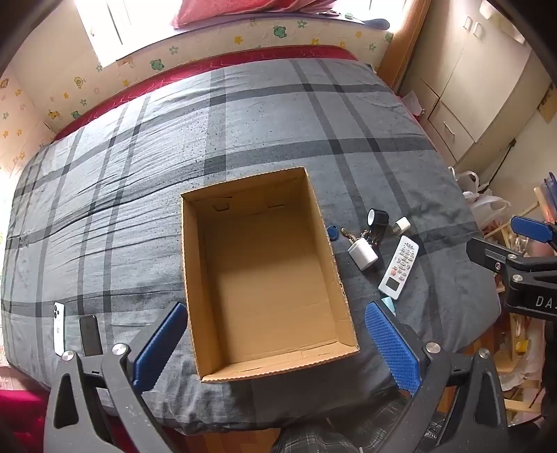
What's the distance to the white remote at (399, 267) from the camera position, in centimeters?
37.1

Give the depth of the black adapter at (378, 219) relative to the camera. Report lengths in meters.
0.394

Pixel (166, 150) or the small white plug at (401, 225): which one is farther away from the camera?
pixel (166, 150)

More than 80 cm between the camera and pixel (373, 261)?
no

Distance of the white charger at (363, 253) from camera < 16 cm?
no

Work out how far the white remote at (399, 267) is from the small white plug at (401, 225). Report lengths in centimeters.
8.8

